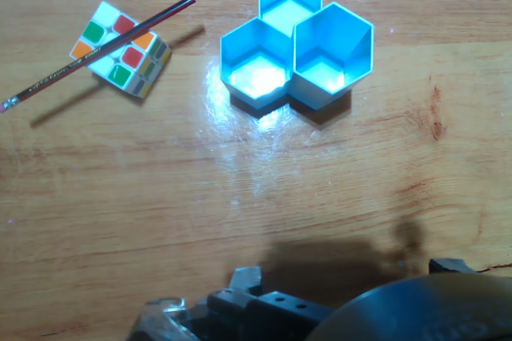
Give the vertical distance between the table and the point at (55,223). 0 millimetres
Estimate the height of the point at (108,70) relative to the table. 56 millimetres
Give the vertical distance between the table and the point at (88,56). 63 millimetres
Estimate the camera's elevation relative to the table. 427 millimetres
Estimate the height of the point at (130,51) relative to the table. 56 millimetres
